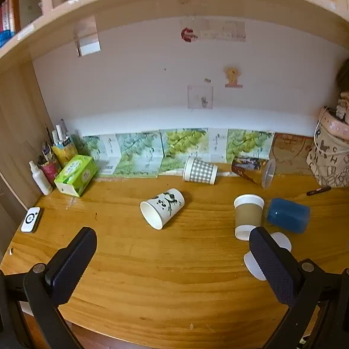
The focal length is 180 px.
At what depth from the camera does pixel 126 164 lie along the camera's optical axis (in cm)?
60.1

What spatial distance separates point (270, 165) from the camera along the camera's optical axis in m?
0.434

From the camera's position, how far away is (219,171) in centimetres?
54.1

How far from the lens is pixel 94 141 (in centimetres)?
60.6

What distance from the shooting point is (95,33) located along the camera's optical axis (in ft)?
1.177

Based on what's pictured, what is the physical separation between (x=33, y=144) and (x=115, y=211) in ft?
1.228

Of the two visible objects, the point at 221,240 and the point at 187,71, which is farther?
the point at 187,71

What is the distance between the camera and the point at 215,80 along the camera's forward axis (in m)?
0.436

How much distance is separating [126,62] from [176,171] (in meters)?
0.351

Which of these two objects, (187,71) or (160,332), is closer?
(160,332)

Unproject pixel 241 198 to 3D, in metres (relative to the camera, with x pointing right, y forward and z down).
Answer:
(0.145, 0.378, 0.052)

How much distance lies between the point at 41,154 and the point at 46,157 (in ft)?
0.242

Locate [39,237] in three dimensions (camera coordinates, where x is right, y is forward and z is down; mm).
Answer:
(-380, 390, 177)

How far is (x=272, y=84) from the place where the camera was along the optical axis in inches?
16.18

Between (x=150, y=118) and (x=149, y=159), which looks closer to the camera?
(x=150, y=118)

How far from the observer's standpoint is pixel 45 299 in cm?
4.5

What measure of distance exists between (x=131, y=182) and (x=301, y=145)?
1.890ft
